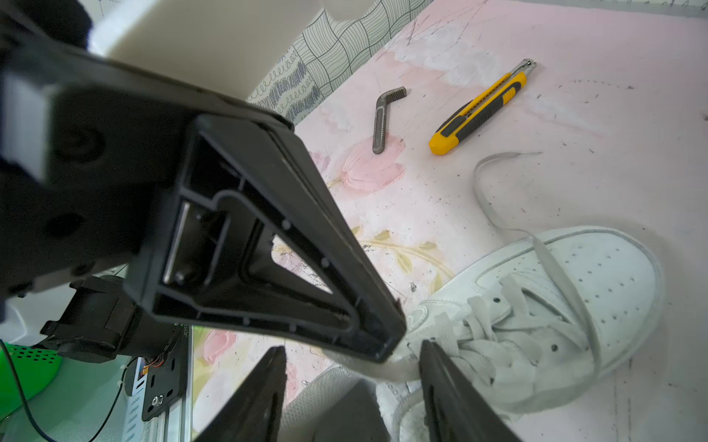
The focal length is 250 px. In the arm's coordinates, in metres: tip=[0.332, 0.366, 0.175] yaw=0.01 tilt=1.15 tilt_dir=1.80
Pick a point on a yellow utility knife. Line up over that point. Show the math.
Yellow utility knife: at (478, 108)
Going straight down, the gripper lands at: (352, 357)
Offset right in the picture: about 0.112 m
Offset up in the picture: about 0.267 m
Picture right, in the arm's axes = (cos(yaw), sin(yaw)) = (cos(0.01), sin(0.01)) = (1.000, 0.010)
Picture up, in the arm's axes = (-sin(yaw), cos(yaw)) = (-0.010, 1.000)
Move = offset right * picture right + offset up * picture up = 0.112 * (1.000, 0.010) + 0.267 * (-0.010, 1.000) = (0.109, 0.268) m
Target = tip + move = (0.332, 0.366) + (0.109, 0.268) = (0.441, 0.634) m
Length of the move = sqrt(0.109^2 + 0.268^2) = 0.289 m
Lined up before the move (within 0.02 m)? 0.289 >= 0.02, so no
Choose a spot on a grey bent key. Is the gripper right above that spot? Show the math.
Grey bent key: at (383, 122)
Going straight down, the gripper lands at: (352, 357)
Offset right in the picture: about -0.011 m (as if seen from straight overhead; perspective puts the point's pixel right of the landing spot)
Offset up in the picture: about 0.331 m
Picture right, in the arm's axes = (cos(yaw), sin(yaw)) = (cos(0.01), sin(0.01)) = (1.000, 0.010)
Picture up, in the arm's axes = (-sin(yaw), cos(yaw)) = (-0.010, 1.000)
Move = offset right * picture right + offset up * picture up = -0.011 * (1.000, 0.010) + 0.331 * (-0.010, 1.000) = (-0.014, 0.331) m
Target = tip + move = (0.332, 0.366) + (-0.014, 0.331) = (0.318, 0.697) m
Length of the move = sqrt((-0.014)^2 + 0.331^2) = 0.331 m
Lined up (within 0.02 m)? 0.331 >= 0.02, so no
